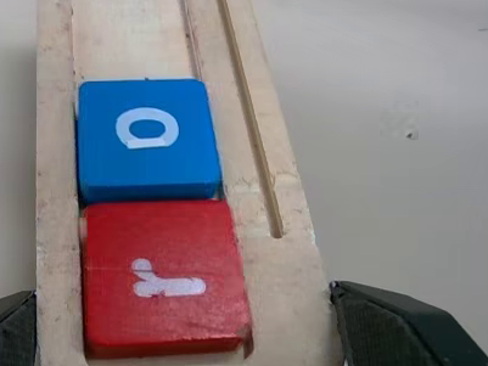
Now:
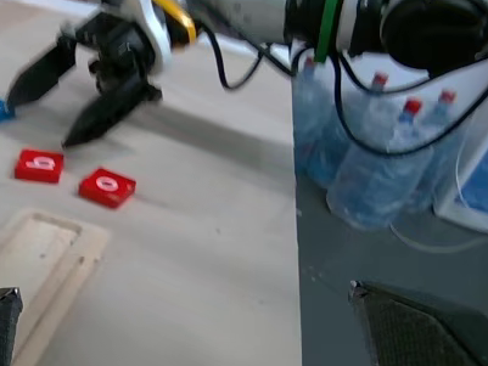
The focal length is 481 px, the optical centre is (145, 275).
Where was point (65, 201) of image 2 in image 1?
out of view
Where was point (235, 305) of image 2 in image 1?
[448, 41]
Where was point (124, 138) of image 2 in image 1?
out of view
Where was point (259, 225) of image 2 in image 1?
out of view
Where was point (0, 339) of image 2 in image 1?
on the gripper
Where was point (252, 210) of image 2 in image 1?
out of view
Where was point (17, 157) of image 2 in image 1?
out of view
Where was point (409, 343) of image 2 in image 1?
on the gripper
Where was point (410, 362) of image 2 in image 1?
on the gripper
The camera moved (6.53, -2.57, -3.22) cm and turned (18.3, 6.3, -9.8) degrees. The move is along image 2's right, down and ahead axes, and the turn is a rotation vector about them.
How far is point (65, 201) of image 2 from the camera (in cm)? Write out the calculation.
In image 1: out of view, so can't triangulate
Depth by eye ≈ 31.5 cm
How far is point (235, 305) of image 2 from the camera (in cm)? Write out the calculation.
In image 1: (448, 41)
Lens distortion: too large to triangulate
Depth by eye ≈ 26.6 cm
